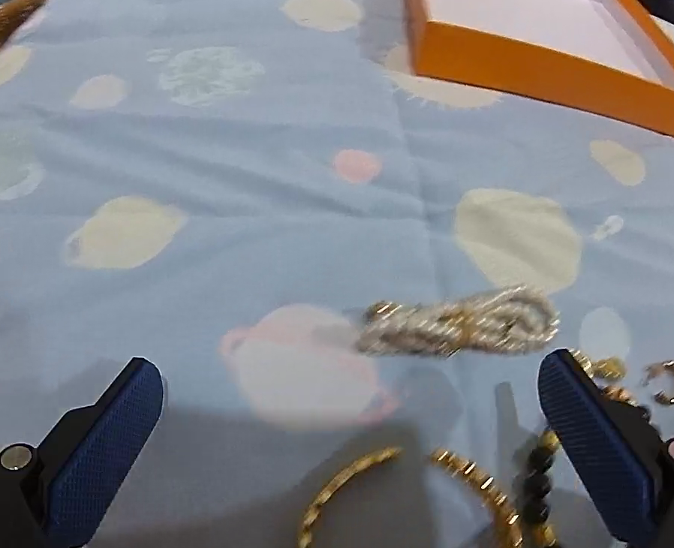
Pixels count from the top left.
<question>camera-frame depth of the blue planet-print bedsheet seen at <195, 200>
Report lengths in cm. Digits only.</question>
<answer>16.1</answer>
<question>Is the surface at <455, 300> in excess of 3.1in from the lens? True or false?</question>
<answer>True.</answer>
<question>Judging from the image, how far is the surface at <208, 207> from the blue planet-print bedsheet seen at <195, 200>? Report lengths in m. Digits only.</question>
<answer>0.006</answer>
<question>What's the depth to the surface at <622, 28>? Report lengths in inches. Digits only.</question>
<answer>11.7</answer>
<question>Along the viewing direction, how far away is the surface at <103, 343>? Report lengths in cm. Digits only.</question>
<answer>13.0</answer>
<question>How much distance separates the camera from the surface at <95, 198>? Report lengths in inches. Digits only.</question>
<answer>6.2</answer>
